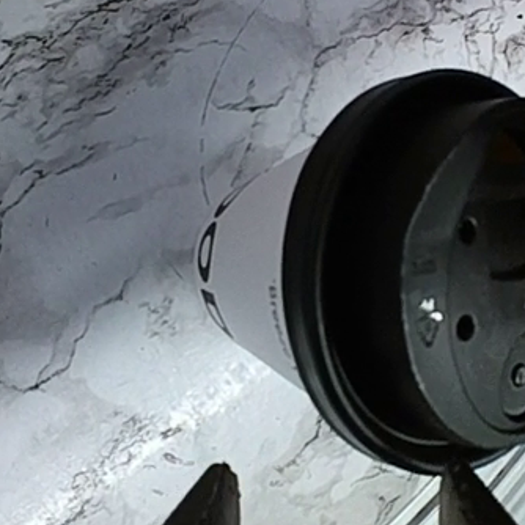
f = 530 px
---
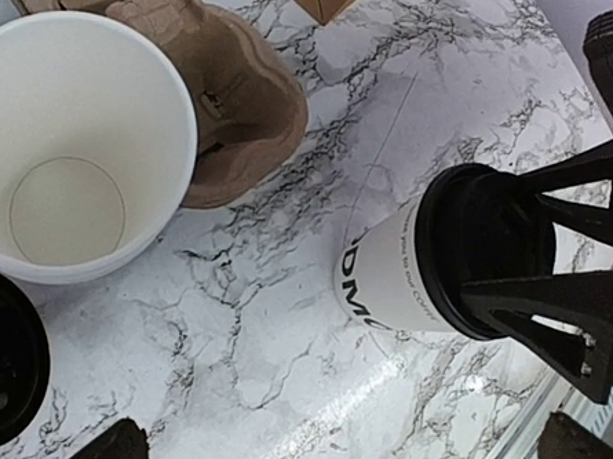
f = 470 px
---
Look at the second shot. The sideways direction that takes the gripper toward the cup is left.
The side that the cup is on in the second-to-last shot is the right.
